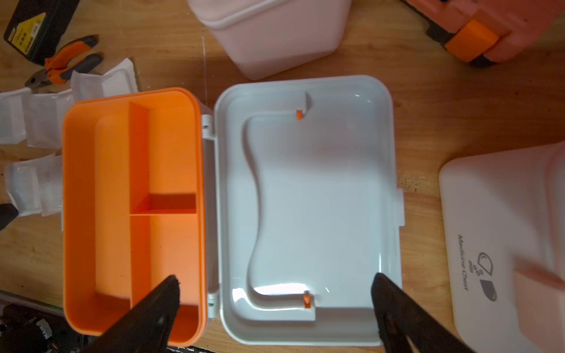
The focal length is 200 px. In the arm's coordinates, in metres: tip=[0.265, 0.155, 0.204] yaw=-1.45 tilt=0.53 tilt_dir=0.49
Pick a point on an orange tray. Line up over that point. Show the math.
Orange tray: at (134, 236)
Spot straight below the gripper: (299, 231)
Gap right in the picture: about -0.160 m
Gap up in the picture: about -0.006 m
Picture right, in the arm's axes = (cos(yaw), sin(yaw)) = (cos(-1.45), sin(-1.45)) = (0.121, -0.993)
Picture up, in the arm's axes = (-sin(yaw), cos(yaw)) = (0.993, 0.121)
Move = gap right * picture right + gap up * picture up = -0.160 * (0.121, -0.993) + (-0.006) * (0.993, 0.121) = (-0.025, 0.158) m
New position = tip + move = (0.265, 0.155) + (-0.025, 0.158) = (0.240, 0.313) m
Distance to move = sqrt((-0.025)^2 + 0.158^2) = 0.160 m
Lined up before moving (within 0.02 m)? 0.160 >= 0.02, so no
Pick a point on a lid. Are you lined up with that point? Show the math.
Lid: at (310, 209)
Spot straight below the gripper: (299, 231)
Gap right in the picture: about 0.011 m
Gap up in the picture: about 0.021 m
Picture right, in the arm's axes = (cos(yaw), sin(yaw)) = (cos(-1.45), sin(-1.45)) = (0.121, -0.993)
Picture up, in the arm's axes = (-sin(yaw), cos(yaw)) = (0.993, 0.121)
Move = gap right * picture right + gap up * picture up = 0.011 * (0.121, -0.993) + 0.021 * (0.993, 0.121) = (0.022, -0.008) m
New position = tip + move = (0.265, 0.155) + (0.022, -0.008) = (0.287, 0.147) m
Distance to move = sqrt(0.022^2 + (-0.008)^2) = 0.023 m
Lined up (within 0.02 m)? 0.023 >= 0.02, so no
